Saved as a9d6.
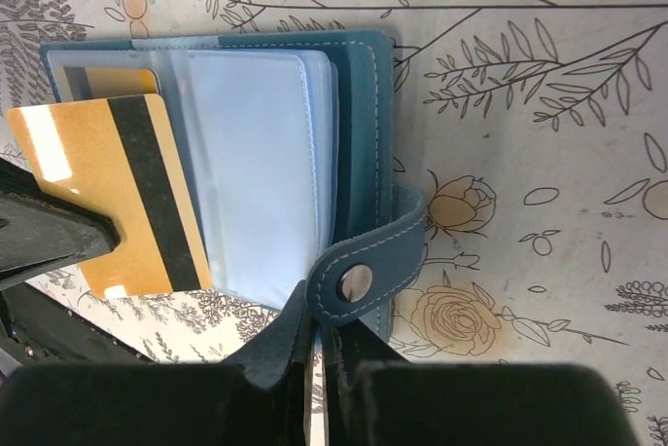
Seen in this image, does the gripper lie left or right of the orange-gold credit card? right
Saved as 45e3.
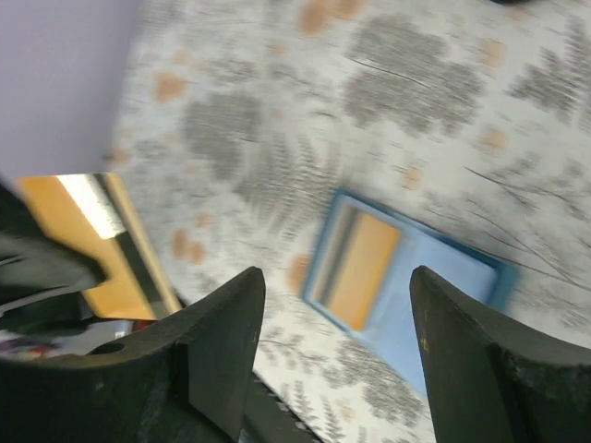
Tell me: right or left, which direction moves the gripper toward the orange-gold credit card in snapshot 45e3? left
